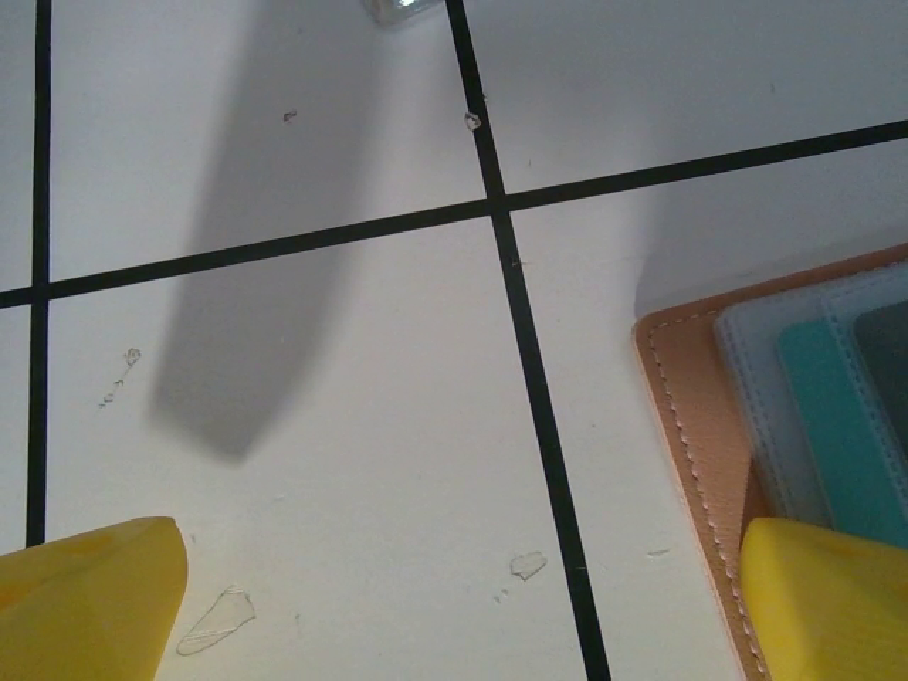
> Do you have the card holder in sight? Format: JSON
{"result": true}
